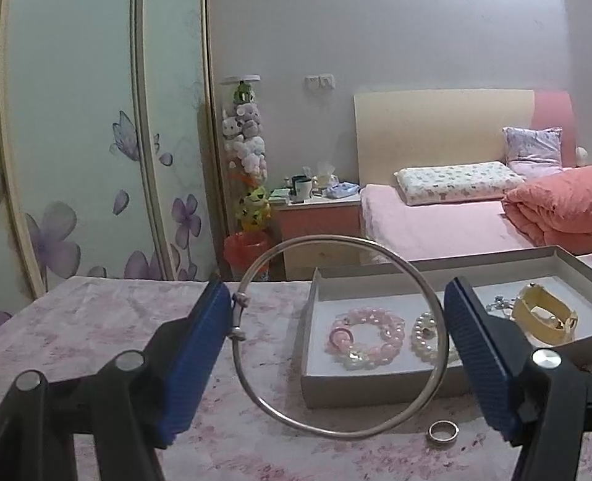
Prompt: Length of the straight line joining the spot at pixel <526, 95> and the spot at pixel <388, 39>?
(A) 0.5 m
(B) 2.0 m
(C) 1.0 m
(D) 4.3 m
Response: C

Prompt: The spot at pixel <388, 39> — depth?
(A) 1.3 m
(B) 0.9 m
(C) 2.0 m
(D) 0.6 m
Response: C

Prompt: Compare the depth of the spot at pixel <274, 345> and the spot at pixel <526, 95>; which is closer to the camera?
(A) the spot at pixel <526, 95>
(B) the spot at pixel <274, 345>
Response: B

